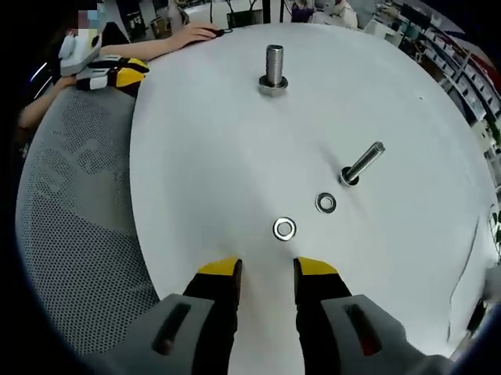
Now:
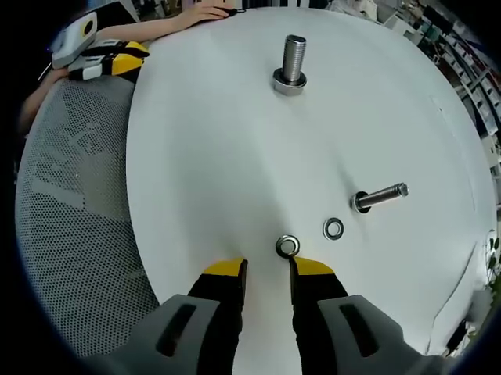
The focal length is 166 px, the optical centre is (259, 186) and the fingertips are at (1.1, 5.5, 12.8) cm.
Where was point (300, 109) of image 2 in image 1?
[283, 106]
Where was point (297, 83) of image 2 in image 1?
[280, 85]
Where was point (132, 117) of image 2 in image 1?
[134, 129]
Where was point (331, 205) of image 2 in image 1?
[320, 182]
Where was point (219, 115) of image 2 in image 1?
[213, 117]
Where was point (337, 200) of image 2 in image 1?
[325, 177]
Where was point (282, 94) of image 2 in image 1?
[268, 95]
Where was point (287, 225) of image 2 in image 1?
[280, 209]
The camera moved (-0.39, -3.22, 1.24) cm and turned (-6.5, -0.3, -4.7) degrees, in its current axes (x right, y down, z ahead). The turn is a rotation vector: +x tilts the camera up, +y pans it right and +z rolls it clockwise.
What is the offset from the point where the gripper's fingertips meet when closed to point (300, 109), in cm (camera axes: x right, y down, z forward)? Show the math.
Same point in image 1: (283, 106)
Lens distortion: small
Without the rotation = (283, 106) rotated by (6.5, 0.3, 4.7) degrees = (293, 84)
Parallax in y = 84 - 109 = -25 px
Pixels from centre = 84 - 186 = -102 px
Depth = (focal length * move down - pixels from centre * move ahead) / parallax = (166 * (-3.22) - (-102) * 1.24) / (-25) = (-534.52 - (-126.48)) / (-25) = -408.04 / (-25) = 16.3 cm
Right of the camera: about 4.5 cm
Down from the camera: about -8.4 cm
From the fingertips = (right, down, depth) - fingertips = (4.5, -8.4, 16.3) - (1.1, 5.5, 12.8) = (3.4, -13.9, 3.5) cm
If I closed now, would that point be between the fingertips? no
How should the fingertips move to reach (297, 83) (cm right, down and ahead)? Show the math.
Same point in image 1: (280, 85)
Lens distortion: too large to triangulate
Depth by eye: about 14.5 cm
Right of the camera: about 3.9 cm
Down from the camera: about -10.7 cm
From the fingertips = (right, down, depth) - fingertips = (3.9, -10.7, 14.5) - (1.1, 5.5, 12.8) = (2.8, -16.2, 1.7) cm
If I closed now, would that point be between the fingertips? no
